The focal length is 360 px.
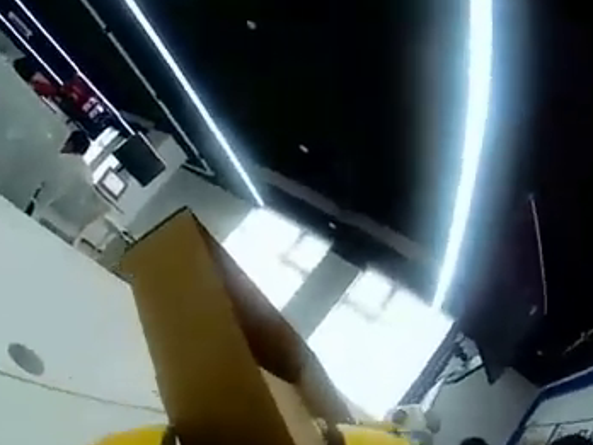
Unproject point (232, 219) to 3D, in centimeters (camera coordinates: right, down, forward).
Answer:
(-100.2, -6.0, 561.0)

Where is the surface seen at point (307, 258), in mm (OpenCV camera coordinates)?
(165, 519, 5230)

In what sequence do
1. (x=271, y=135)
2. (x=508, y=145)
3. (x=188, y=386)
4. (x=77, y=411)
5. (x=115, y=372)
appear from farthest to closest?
1. (x=271, y=135)
2. (x=508, y=145)
3. (x=115, y=372)
4. (x=77, y=411)
5. (x=188, y=386)

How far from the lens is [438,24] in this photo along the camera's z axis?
1765mm

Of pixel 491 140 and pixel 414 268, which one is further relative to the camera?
pixel 414 268

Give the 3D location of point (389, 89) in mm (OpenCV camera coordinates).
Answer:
(714, -1006, 2516)

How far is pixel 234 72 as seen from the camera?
346.2 centimetres

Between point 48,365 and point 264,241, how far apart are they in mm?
5257

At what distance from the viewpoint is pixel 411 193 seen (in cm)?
344.5

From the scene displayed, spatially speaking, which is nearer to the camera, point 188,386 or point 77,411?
point 188,386

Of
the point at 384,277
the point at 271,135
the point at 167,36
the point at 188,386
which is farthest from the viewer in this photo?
the point at 384,277

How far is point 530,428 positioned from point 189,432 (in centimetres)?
446.3

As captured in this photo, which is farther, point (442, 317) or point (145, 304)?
point (442, 317)

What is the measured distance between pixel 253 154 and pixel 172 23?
226.4cm

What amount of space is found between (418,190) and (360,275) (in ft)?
6.41

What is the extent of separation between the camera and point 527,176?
2.16m

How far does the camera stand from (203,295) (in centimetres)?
12.4

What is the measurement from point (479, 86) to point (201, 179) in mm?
5189

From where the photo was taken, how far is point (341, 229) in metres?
5.03

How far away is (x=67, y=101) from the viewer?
252.2cm

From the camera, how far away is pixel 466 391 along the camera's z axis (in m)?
3.72

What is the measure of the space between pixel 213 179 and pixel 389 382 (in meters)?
4.20

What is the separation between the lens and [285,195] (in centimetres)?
540.0
